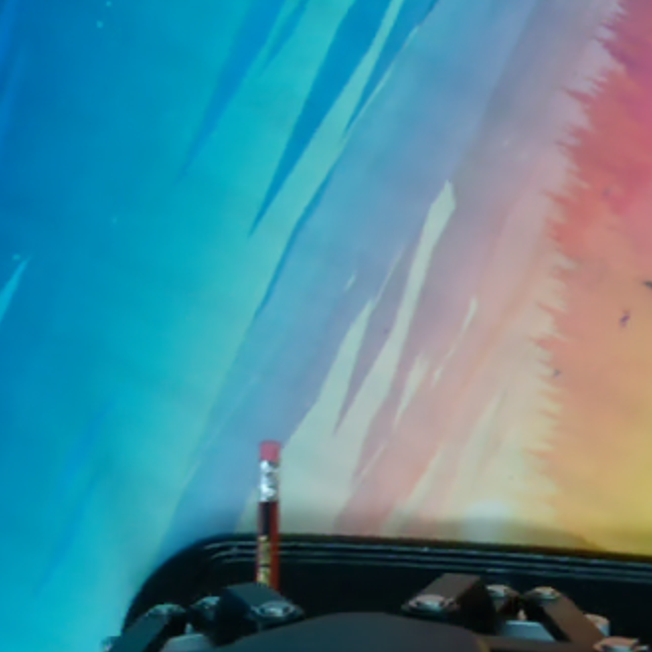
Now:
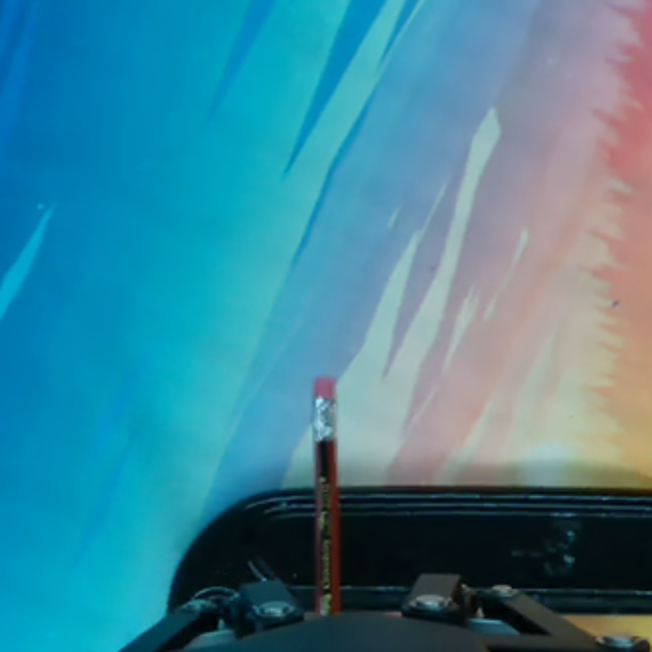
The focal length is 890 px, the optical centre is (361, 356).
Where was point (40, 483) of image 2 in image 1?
[5, 515]
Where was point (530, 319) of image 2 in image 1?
[476, 383]
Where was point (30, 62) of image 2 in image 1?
[12, 119]
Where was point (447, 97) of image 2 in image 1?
[406, 171]
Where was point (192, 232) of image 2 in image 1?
[159, 286]
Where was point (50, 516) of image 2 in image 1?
[13, 547]
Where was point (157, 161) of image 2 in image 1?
[128, 217]
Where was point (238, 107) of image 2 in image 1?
[207, 171]
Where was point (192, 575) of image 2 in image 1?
[144, 611]
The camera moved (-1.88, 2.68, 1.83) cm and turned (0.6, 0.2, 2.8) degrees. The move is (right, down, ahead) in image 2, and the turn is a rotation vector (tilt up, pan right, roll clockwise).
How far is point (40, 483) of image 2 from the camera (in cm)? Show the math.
Match in image 1: (5, 515)
Lens distortion: small
Without the rotation = (5, 515) rotated by (-0.6, -0.2, -2.8) degrees = (9, 542)
Shift in y = 542 - 483 = 59 px
Pixels from centre = 542 - 356 = 186 px
Depth = (focal length * move down - pixels from centre * move ahead) / shift = (890 * 2.68 - 186 * 1.83) / 59 = (2385.2 - 340.38) / 59 = 2044.82 / 59 = 34.7 cm
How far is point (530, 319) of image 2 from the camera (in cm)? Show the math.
Match in image 1: (476, 383)
Lens distortion: small
Without the rotation = (476, 383) rotated by (-0.6, -0.2, -2.8) degrees = (474, 387)
Shift in y = 387 - 319 = 68 px
Pixels from centre = 387 - 356 = 31 px
Depth = (focal length * move down - pixels from centre * move ahead) / shift = (890 * 2.68 - 31 * 1.83) / 68 = (2385.2 - 56.73) / 68 = 2328.47 / 68 = 34.2 cm
